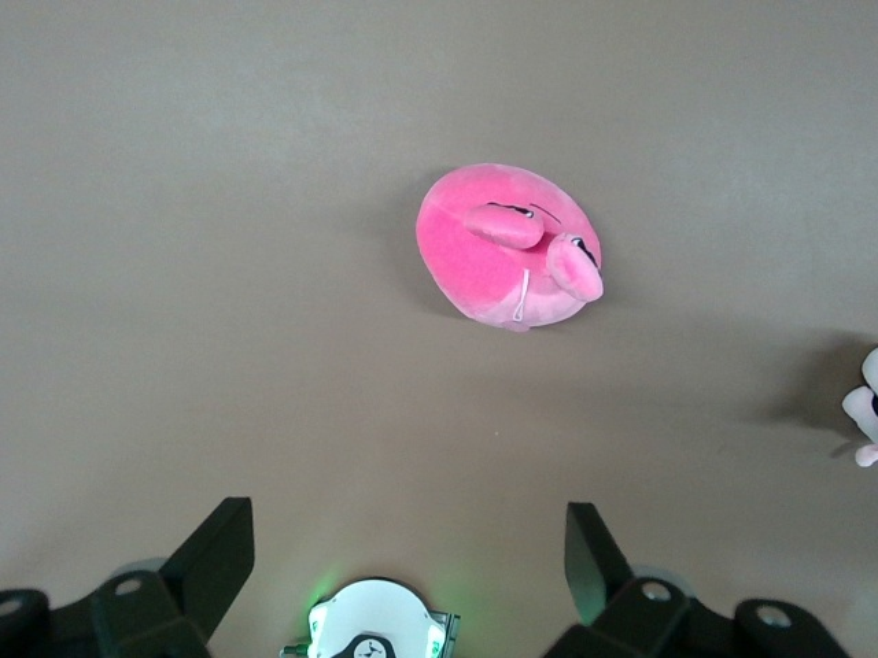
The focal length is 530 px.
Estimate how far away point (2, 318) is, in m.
0.632
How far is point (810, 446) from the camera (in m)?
0.626
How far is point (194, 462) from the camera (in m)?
0.664
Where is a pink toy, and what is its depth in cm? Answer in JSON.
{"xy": [511, 247], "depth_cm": 43.7}
